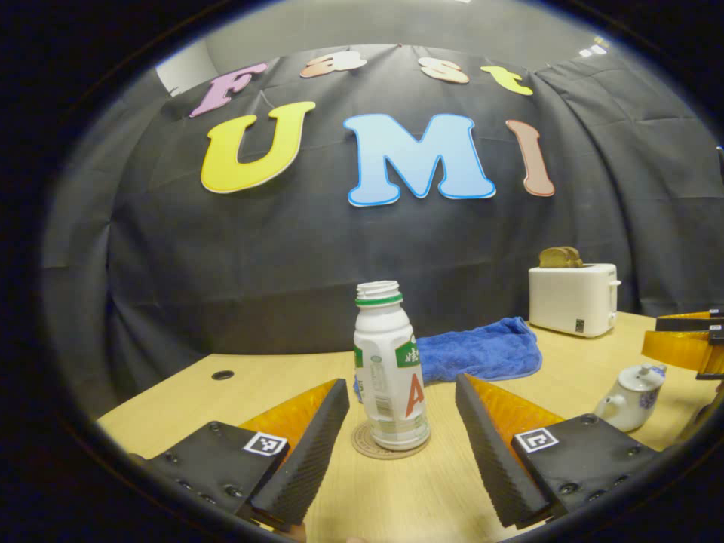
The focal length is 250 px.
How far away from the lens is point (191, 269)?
1.900 ft

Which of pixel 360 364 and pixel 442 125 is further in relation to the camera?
pixel 442 125

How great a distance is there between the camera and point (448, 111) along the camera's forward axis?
1.837ft

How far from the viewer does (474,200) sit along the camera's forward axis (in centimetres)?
54.7

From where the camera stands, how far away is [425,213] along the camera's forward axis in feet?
1.809

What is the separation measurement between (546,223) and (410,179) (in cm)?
42.7

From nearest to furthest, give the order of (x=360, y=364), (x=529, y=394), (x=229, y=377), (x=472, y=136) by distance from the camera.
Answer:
(x=360, y=364)
(x=529, y=394)
(x=229, y=377)
(x=472, y=136)

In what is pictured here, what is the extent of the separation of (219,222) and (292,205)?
231 mm

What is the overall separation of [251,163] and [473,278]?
2.305 ft

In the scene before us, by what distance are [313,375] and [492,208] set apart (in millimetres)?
626

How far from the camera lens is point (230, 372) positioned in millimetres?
465

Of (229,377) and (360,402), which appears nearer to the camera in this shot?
(360,402)

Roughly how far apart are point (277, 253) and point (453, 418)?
0.530 meters

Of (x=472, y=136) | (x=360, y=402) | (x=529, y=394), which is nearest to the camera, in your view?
(x=529, y=394)

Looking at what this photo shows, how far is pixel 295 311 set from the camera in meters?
0.563

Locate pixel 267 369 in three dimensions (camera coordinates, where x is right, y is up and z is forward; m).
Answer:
(-0.227, -0.251, 0.487)

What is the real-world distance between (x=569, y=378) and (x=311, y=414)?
38.2cm

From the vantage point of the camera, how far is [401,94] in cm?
57.2

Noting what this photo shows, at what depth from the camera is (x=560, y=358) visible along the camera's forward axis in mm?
300

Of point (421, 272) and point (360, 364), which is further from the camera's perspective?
point (421, 272)

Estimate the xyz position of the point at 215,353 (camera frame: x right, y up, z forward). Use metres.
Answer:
(-0.448, -0.268, 0.585)

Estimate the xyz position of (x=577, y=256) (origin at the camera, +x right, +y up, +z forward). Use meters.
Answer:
(0.501, 0.046, 0.398)

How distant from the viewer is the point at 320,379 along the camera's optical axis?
423 millimetres
